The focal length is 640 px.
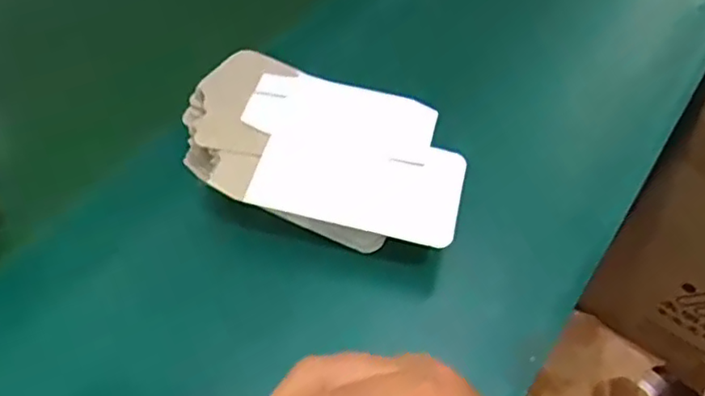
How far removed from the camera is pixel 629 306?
3.663 ft

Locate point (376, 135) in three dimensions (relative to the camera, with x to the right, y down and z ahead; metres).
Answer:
(0.018, -0.047, 0.485)

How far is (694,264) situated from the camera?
97.9cm

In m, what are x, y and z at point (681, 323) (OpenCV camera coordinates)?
(0.542, 0.207, 1.062)

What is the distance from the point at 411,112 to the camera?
0.50m

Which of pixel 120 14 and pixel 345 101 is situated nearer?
pixel 345 101

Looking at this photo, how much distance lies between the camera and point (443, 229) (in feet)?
1.43

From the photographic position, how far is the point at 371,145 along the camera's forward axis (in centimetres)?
48.1

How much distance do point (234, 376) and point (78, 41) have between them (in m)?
0.44

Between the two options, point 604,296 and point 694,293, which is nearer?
point 694,293

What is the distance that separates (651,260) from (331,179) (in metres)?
0.77

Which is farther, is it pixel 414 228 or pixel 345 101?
pixel 345 101

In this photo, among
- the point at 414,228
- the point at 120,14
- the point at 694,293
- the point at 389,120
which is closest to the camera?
the point at 414,228

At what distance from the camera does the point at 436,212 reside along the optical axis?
446 mm

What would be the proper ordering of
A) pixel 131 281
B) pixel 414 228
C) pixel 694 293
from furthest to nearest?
pixel 694 293 → pixel 131 281 → pixel 414 228

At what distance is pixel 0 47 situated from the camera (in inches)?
27.97

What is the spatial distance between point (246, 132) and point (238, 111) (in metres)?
0.02

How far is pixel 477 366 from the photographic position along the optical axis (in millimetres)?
451

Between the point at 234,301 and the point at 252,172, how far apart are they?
0.14 metres

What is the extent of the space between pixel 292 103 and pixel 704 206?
0.68 metres

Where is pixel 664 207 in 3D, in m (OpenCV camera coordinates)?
(0.462, 0.014, 0.955)

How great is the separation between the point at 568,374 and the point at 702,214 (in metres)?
0.47

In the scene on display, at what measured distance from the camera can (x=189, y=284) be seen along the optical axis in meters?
0.55
